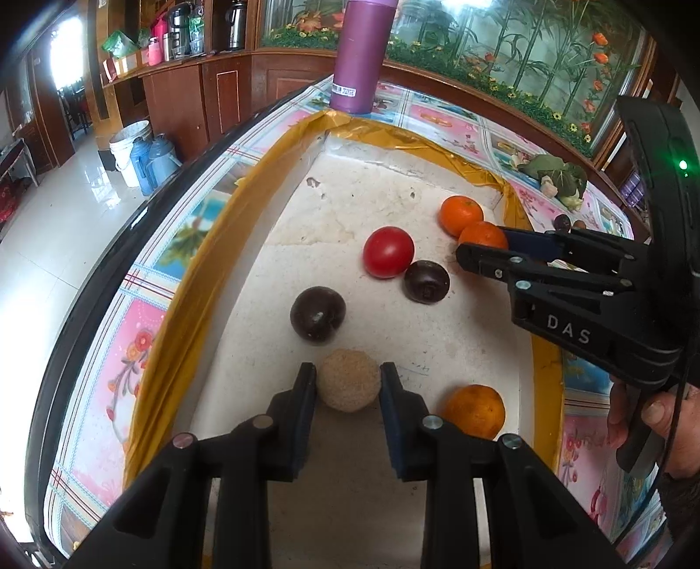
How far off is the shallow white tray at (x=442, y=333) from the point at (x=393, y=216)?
Approx. 9.6 centimeters.
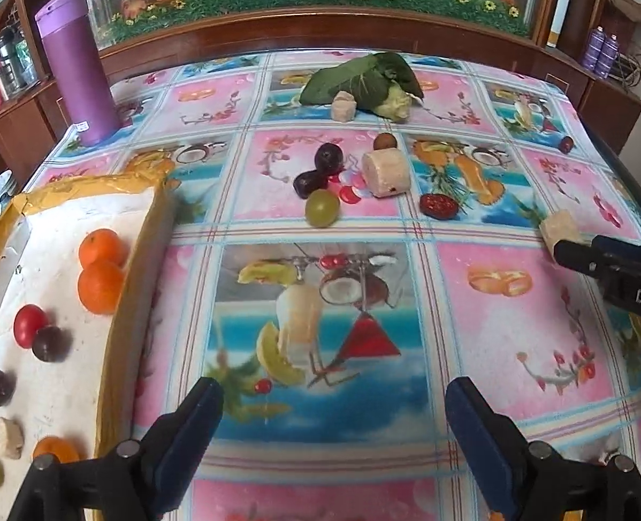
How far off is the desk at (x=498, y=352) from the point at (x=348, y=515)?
Approx. 12.5 centimeters.
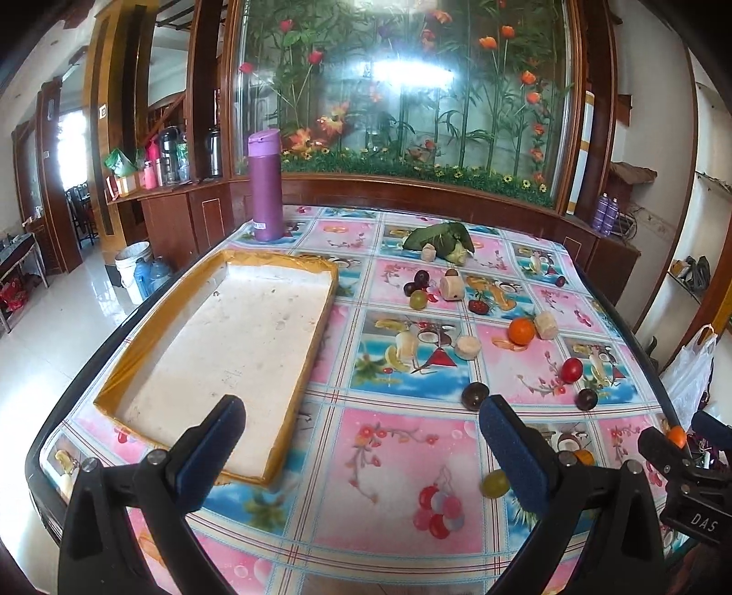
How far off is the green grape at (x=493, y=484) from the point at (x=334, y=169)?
Approx. 139.2 centimeters.
